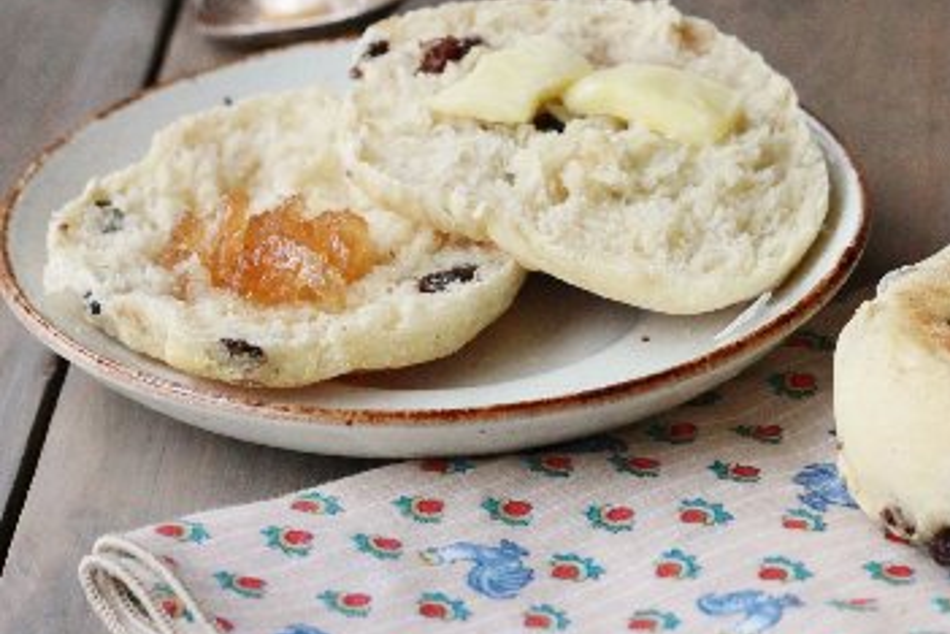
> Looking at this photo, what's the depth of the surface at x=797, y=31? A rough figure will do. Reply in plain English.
It's about 808 mm away.
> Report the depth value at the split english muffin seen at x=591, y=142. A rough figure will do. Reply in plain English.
About 681 mm.
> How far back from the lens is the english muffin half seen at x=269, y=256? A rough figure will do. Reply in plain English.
About 657 mm from the camera.
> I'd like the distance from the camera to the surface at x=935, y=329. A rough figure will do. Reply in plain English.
About 617 mm.
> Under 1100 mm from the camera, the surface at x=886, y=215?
Yep
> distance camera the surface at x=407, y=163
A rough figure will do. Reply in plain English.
It's 676 mm away.
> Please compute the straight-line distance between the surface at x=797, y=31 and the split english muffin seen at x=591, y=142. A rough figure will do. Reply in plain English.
It's about 133 mm.
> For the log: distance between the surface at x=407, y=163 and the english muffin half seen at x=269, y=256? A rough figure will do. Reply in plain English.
They're about 32 mm apart.
